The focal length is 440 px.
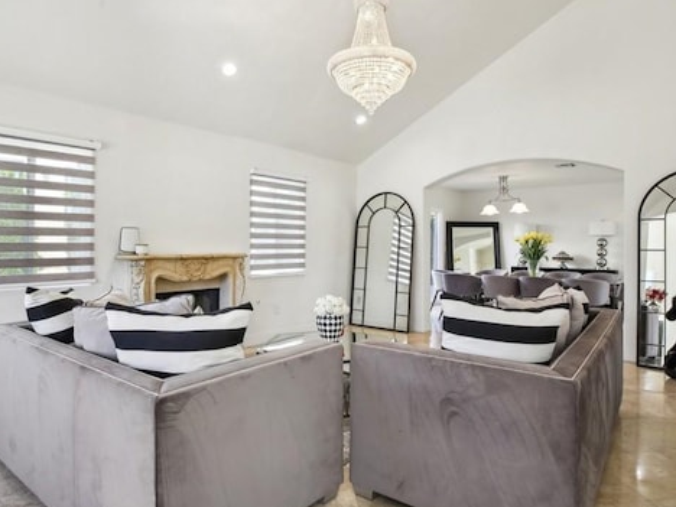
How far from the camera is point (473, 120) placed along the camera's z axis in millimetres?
5625

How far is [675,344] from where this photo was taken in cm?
409

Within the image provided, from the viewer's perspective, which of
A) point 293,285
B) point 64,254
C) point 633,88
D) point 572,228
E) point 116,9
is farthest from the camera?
point 572,228

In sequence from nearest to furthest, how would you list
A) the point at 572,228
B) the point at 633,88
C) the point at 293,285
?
the point at 633,88 < the point at 293,285 < the point at 572,228

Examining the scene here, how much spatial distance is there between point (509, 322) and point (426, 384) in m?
0.45

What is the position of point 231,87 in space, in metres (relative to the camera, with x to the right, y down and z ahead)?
(-1.06, -1.66, 4.33)

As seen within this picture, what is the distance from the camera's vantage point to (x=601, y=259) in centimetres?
765

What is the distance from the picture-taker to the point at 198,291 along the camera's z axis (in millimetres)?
4878

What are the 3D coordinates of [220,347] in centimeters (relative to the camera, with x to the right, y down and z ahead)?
(-46, 36, 170)

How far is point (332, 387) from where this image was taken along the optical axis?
202cm

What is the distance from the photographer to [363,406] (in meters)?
2.07

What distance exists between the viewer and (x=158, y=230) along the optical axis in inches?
176

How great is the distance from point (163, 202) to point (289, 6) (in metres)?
2.26

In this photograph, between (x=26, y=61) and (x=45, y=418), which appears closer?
(x=45, y=418)

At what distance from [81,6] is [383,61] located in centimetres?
218

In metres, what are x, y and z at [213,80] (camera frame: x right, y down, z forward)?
(-1.20, -1.66, 4.16)

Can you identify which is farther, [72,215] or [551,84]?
[551,84]

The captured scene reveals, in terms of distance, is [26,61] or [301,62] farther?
[301,62]

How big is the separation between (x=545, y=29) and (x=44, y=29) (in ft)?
16.3

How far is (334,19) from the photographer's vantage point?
3.88 meters

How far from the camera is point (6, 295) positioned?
3484mm

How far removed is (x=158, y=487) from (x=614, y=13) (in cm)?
578

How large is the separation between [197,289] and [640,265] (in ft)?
15.5
